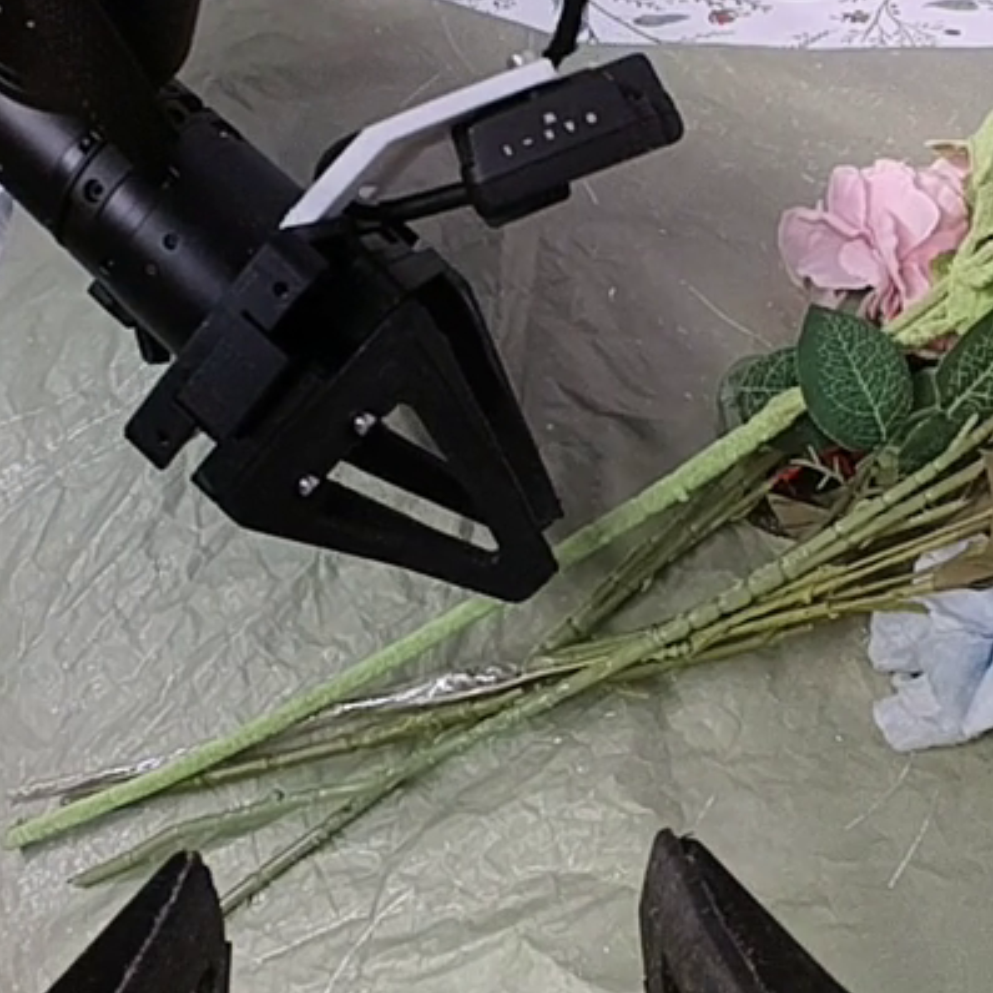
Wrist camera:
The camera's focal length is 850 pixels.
Which side of the gripper, from the camera's view, would an incorrect description put the pink bloom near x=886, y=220 on, right or left?
A: right
B: left
B
Would shifting the gripper to the left, as the camera sees it, shrink its sideways misalignment with the pink bloom?
A: yes
B: no
B
